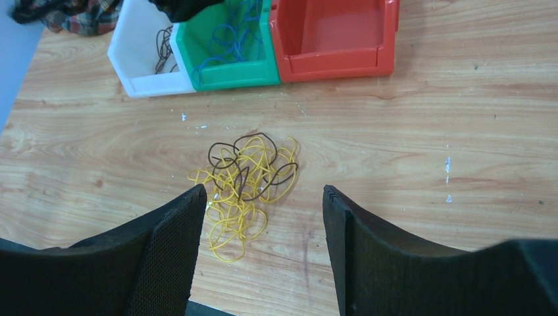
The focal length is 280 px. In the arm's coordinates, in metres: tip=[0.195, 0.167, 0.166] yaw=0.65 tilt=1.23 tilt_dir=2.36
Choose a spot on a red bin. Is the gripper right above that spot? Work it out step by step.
Red bin: at (331, 34)
Where the gripper would land: (329, 223)
Offset right in the picture ≈ 0.020 m
Offset up in the picture ≈ 0.226 m
Picture right, in the arm's axes = (cos(yaw), sin(yaw)) = (cos(0.65), sin(0.65)) = (0.796, 0.605)
Picture up, in the arm's axes = (-sin(yaw), cos(yaw)) = (-0.605, 0.796)
Move = offset right × picture right + offset up × picture up = 0.020 × (0.796, 0.605) + 0.226 × (-0.605, 0.796) = (-0.121, 0.192) m
Target = tip + move = (0.195, 0.167) + (-0.121, 0.192) = (0.074, 0.359) m
Distance to move = √((-0.121)² + 0.192²) = 0.227 m
Lined up (within 0.02 m)? 0.227 ≥ 0.02, so no
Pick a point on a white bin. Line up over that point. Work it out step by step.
White bin: at (132, 49)
Where the gripper would land: (329, 223)
Offset right in the picture ≈ -0.258 m
Offset up in the picture ≈ 0.252 m
Picture right, in the arm's axes = (cos(yaw), sin(yaw)) = (cos(0.65), sin(0.65)) = (0.796, 0.605)
Picture up, in the arm's axes = (-sin(yaw), cos(yaw)) = (-0.605, 0.796)
Move = offset right × picture right + offset up × picture up = -0.258 × (0.796, 0.605) + 0.252 × (-0.605, 0.796) = (-0.358, 0.045) m
Target = tip + move = (0.195, 0.167) + (-0.358, 0.045) = (-0.163, 0.212) m
Distance to move = √((-0.358)² + 0.045²) = 0.361 m
Lined up already (within 0.02 m)? 0.361 ≥ 0.02, so no
